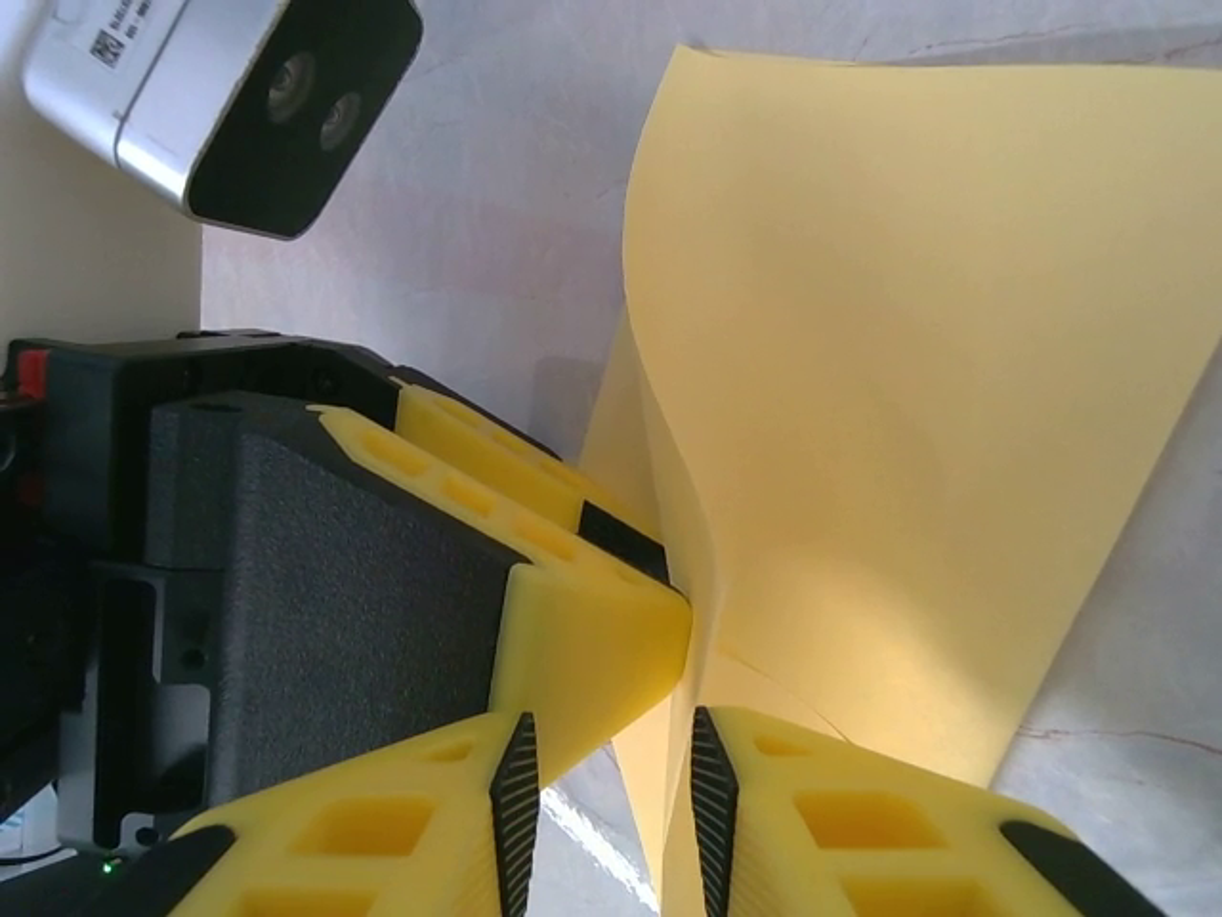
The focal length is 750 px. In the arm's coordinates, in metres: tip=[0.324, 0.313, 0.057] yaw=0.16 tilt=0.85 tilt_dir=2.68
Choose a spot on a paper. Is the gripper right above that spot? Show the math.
Paper: at (927, 306)
Going straight down, the gripper lands at: (798, 666)
Error right in the image: about 0.022 m
Error up in the image: about 0.057 m
Image right, in the arm's axes = (cos(yaw), sin(yaw)) = (cos(0.16), sin(0.16)) = (0.987, 0.159)
Image up, in the arm's axes = (-sin(yaw), cos(yaw)) = (-0.159, 0.987)
Move = error right * image right + error up * image up = 0.022 * (0.987, 0.159) + 0.057 * (-0.159, 0.987) = (0.013, 0.060) m
Goal = tip + move = (0.324, 0.313) + (0.013, 0.060) = (0.337, 0.373) m
Distance to move = sqrt(0.013^2 + 0.060^2) = 0.061 m
Lined up (within 0.02 m)? 0.061 >= 0.02, so no
